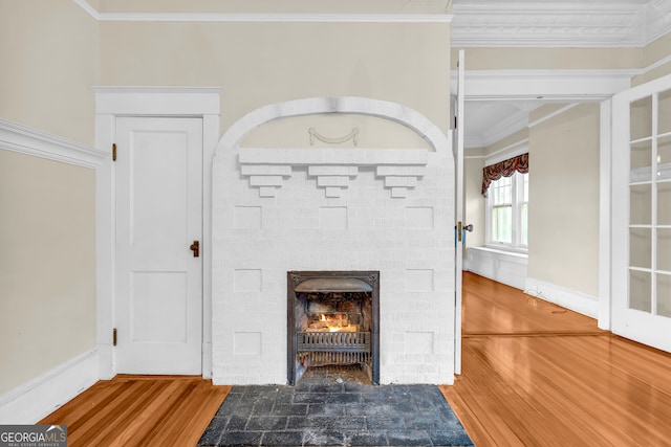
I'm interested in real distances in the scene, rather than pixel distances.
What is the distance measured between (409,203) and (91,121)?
86.7 inches

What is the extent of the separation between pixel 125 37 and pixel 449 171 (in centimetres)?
237

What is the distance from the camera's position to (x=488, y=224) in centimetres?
594

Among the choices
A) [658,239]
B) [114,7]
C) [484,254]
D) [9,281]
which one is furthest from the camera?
[484,254]

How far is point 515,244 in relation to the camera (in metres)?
5.17

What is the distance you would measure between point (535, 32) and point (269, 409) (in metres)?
3.51

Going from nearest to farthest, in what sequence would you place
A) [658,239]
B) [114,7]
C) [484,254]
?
1. [114,7]
2. [658,239]
3. [484,254]

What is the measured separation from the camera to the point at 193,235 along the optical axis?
7.01 ft

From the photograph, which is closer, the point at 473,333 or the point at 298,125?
the point at 298,125

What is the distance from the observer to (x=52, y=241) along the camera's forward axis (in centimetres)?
180

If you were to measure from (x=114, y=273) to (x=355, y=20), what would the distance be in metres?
2.39

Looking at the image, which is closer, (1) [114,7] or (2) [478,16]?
(1) [114,7]

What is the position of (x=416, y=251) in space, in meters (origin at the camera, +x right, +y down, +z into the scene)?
(0.54, 0.19, 2.06)

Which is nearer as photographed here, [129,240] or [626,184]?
[129,240]

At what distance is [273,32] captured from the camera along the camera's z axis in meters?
2.12

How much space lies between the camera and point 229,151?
207 centimetres

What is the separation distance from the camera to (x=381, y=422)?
1.64m

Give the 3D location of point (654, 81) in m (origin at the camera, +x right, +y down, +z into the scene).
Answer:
(2.59, -1.15, 2.52)

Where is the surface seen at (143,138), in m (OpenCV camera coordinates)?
(-1.33, -0.59, 2.15)

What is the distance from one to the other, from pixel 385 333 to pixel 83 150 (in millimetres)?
2252

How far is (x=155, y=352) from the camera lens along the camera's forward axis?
2.15 m

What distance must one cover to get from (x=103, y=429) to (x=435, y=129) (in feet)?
8.41

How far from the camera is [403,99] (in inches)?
82.9
